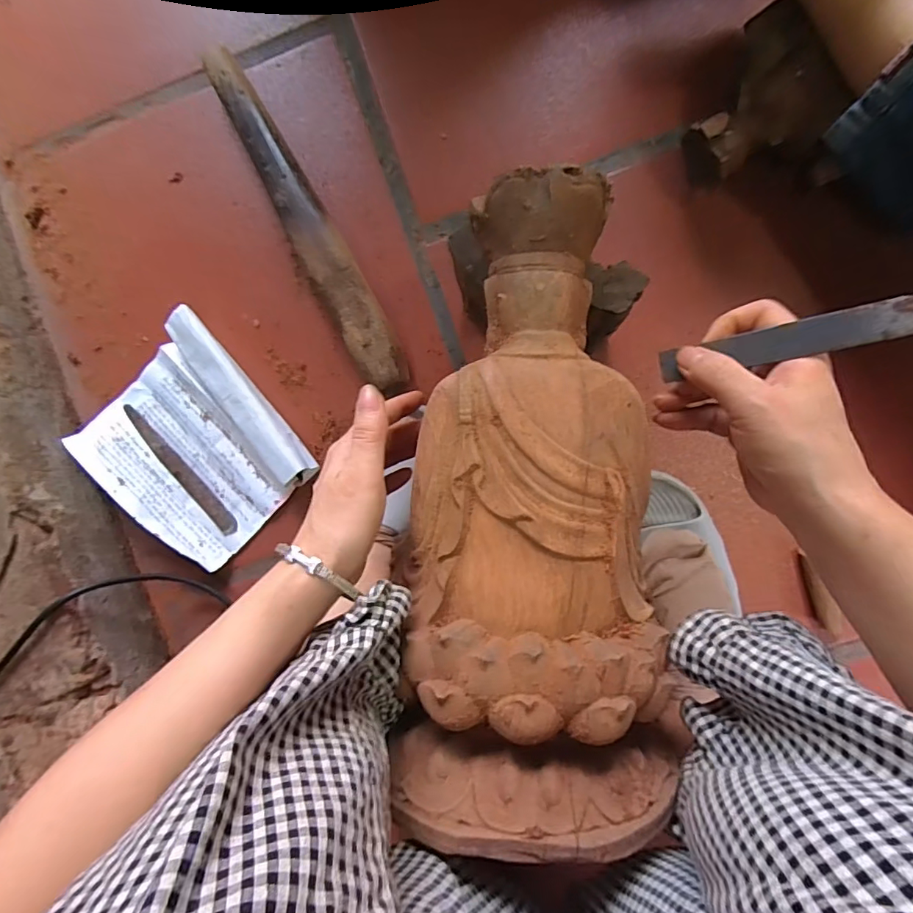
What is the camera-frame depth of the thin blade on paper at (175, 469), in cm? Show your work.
Opposite edges: (124, 407), (234, 532)
Physical span parallel to the image plane: about 17.8 cm
Span in pixels = sqrt((234 - 124)^2 + (532 - 407)^2) = 167 px
Focal length: about 500 px
Depth = focal length * physical span / span in pixels = 500 * 17.8 / 167 = 53.3 cm
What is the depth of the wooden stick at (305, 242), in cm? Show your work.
Opposite edges: (210, 52), (398, 392)
Physical span parallel to the image plane: about 39.4 cm
Span in pixels = sqrt((398 - 210)^2 + (392 - 52)^2) = 389 px
Depth = focal length * physical span / span in pixels = 500 * 39.4 / 389 = 50.6 cm
